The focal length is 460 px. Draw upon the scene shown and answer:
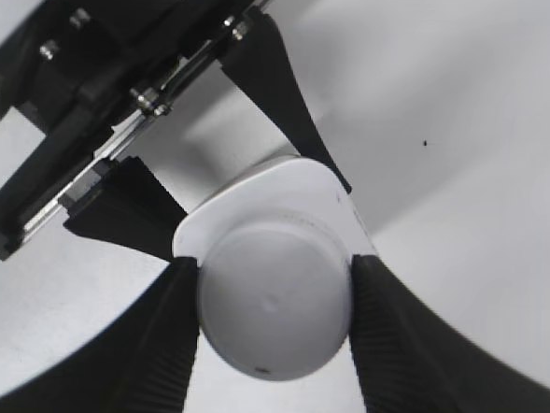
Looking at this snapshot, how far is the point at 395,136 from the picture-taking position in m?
0.232

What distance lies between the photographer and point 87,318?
0.255m

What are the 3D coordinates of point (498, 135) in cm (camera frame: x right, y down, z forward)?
(11.2, -3.5, 22.9)

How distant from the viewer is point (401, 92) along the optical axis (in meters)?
0.229

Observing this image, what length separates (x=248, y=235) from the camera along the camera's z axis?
10.7cm

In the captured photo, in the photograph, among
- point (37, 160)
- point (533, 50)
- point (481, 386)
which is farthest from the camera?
point (533, 50)

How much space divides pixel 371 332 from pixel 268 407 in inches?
6.89

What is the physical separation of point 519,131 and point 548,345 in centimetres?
11.2

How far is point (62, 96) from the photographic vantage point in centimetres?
13.4

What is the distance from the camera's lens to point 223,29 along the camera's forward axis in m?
0.152

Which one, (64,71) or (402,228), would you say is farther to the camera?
(402,228)

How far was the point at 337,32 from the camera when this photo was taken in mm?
227

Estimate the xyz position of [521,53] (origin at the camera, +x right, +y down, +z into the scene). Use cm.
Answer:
(12.1, -7.5, 22.3)

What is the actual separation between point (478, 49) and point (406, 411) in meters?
0.198

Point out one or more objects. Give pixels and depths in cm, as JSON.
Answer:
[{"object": "white cap", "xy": [274, 301], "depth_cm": 10.6}]

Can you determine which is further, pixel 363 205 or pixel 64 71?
pixel 363 205

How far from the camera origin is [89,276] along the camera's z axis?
9.91 inches

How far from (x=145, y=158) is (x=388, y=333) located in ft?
0.604
